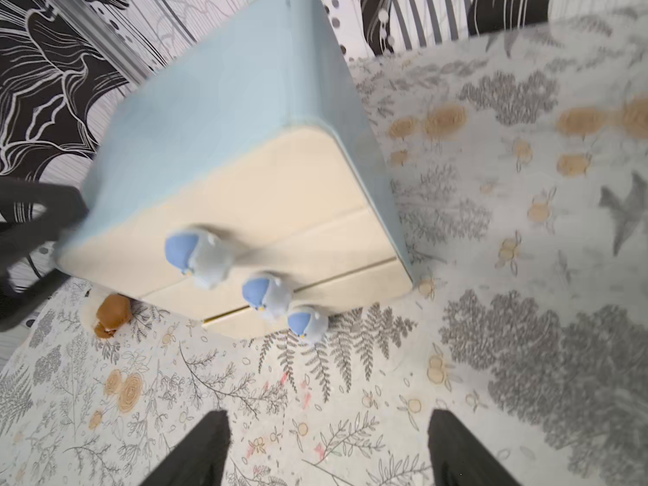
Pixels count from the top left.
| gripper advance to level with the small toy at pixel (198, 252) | 6 cm |
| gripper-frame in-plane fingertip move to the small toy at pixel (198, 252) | 6 cm left, 3 cm up |
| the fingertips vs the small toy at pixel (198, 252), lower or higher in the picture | lower |
